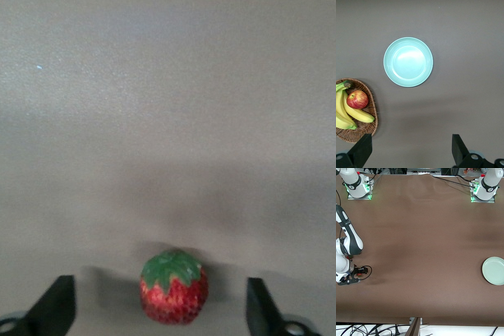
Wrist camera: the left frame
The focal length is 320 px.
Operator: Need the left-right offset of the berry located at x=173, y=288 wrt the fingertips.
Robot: Right: 0.6 centimetres.
